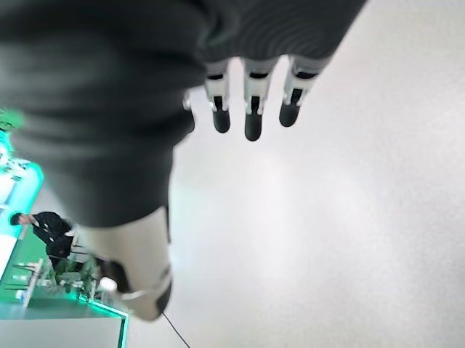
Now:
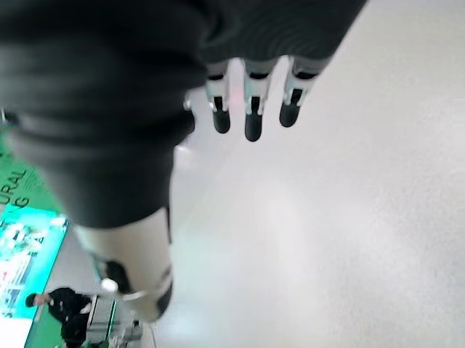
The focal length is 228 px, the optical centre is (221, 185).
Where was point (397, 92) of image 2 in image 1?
[408, 41]
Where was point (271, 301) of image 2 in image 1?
[250, 227]
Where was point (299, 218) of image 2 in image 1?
[290, 158]
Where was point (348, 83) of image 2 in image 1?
[365, 29]
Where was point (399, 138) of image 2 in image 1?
[399, 85]
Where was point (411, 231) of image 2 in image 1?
[387, 167]
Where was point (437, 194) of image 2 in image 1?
[418, 136]
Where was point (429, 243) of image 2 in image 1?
[400, 176]
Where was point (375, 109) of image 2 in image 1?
[385, 56]
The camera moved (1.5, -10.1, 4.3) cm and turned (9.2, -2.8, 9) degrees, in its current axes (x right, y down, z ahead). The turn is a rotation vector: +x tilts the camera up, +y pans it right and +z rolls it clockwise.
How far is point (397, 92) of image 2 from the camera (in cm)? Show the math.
In image 1: (408, 41)
Lens distortion: small
With the camera's turn undone = (408, 41) rotated by (-9.2, 2.8, -9) degrees = (388, 58)
Parallax in y = 58 − 92 = -34 px
Pixels from centre = 58 − 185 = -127 px
Depth = (focal length × move down − pixels from centre × move ahead) / parallax = (228 × (-10.1) − (-127) × 4.3) / (-34) = (-2302.8 − (-546.1)) / (-34) = -1756.7 / (-34) = 51.7 cm
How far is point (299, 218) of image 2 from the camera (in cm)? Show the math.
In image 1: (290, 158)
Lens distortion: small
With the camera's turn undone = (290, 158) rotated by (-9.2, 2.8, -9) degrees = (299, 183)
Parallax in y = 183 − 218 = -35 px
Pixels from centre = 183 − 185 = -2 px
Depth = (focal length × move down − pixels from centre × move ahead) / parallax = (228 × (-10.1) − (-2) × 4.3) / (-35) = (-2302.8 − (-8.6)) / (-35) = -2294.2 / (-35) = 65.5 cm
